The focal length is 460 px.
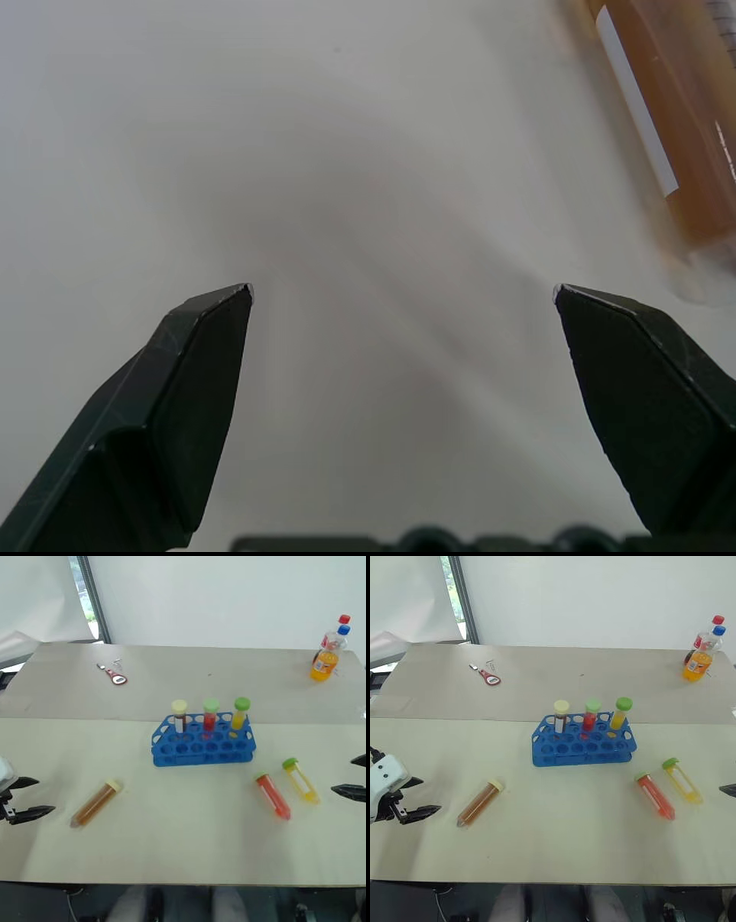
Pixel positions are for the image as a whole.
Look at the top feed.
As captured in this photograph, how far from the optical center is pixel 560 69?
0.488 feet

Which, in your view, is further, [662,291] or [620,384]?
[662,291]

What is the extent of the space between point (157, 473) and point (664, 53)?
156 millimetres

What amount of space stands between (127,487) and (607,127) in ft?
0.516

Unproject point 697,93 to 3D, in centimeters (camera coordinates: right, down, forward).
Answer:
(8.8, -4.9, 11.9)

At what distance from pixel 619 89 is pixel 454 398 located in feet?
0.375

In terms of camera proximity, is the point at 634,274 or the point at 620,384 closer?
the point at 620,384

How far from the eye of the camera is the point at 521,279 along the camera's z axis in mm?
129

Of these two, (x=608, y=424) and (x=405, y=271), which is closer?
(x=608, y=424)

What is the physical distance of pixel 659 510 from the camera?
0.068 meters

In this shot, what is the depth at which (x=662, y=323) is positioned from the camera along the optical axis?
0.240 ft

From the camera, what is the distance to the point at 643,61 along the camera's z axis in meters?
0.128

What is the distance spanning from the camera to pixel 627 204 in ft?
0.450

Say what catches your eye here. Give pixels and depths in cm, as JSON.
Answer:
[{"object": "brown tube", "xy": [672, 128], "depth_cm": 12.3}]

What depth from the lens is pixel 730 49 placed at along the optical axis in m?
0.121

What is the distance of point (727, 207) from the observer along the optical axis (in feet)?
0.372

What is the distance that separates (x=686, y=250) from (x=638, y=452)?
0.087 meters

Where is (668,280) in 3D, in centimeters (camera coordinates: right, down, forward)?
(8.9, 0.1, 13.1)
